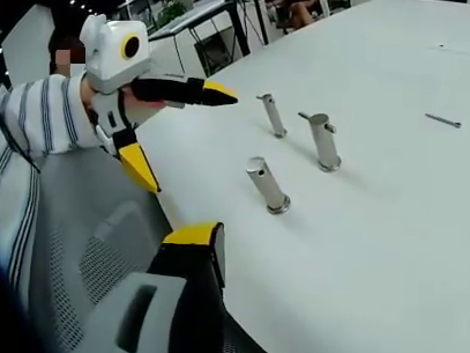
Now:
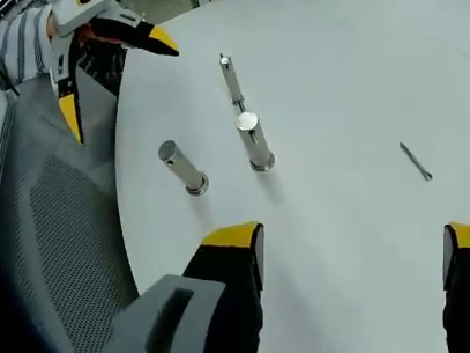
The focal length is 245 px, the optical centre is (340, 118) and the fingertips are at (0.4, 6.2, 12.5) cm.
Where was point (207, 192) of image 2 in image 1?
[290, 208]
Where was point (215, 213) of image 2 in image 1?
[309, 221]
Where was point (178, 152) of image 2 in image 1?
[265, 165]
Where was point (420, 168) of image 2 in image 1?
[449, 122]
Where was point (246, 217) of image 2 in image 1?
[338, 210]
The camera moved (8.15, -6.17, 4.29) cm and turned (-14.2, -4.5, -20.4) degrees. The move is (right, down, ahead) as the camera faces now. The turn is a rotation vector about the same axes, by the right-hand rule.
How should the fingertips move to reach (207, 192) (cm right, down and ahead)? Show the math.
Same point in image 1: (290, 208)
Lens distortion: too large to triangulate
Depth by eye ≈ 20.6 cm
Right of the camera ≈ -13.0 cm
Down from the camera ≈ 7.2 cm
From the fingertips = (right, down, depth) - fingertips = (-13.0, 7.2, 20.6) - (0.4, 6.2, 12.5) = (-13.4, 1.0, 8.1) cm
Between the fingers? no
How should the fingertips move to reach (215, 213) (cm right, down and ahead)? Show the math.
Same point in image 1: (309, 221)
Lens distortion: too large to triangulate
Depth by eye ≈ 19.3 cm
Right of the camera ≈ -11.5 cm
Down from the camera ≈ 8.7 cm
From the fingertips = (right, down, depth) - fingertips = (-11.5, 8.7, 19.3) - (0.4, 6.2, 12.5) = (-11.9, 2.5, 6.8) cm
Between the fingers? no
